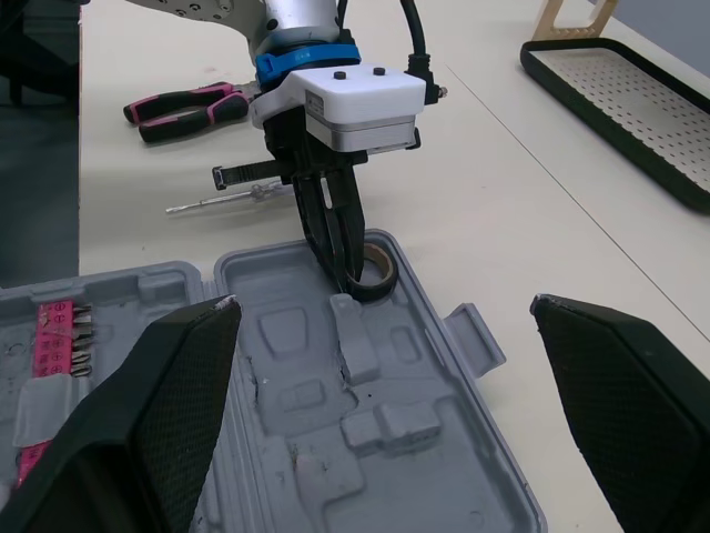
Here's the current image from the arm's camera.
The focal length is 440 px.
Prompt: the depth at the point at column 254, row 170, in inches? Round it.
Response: 11 inches from the camera.

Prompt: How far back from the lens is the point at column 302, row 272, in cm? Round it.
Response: That's 28 centimetres.

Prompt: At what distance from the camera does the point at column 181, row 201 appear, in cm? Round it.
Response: Close to 32 centimetres.

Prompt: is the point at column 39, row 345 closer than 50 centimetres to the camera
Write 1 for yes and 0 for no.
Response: 1

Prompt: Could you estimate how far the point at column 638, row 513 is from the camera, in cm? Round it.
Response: 7 centimetres, roughly.

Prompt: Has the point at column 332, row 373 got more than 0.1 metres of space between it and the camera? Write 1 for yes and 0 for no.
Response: 1

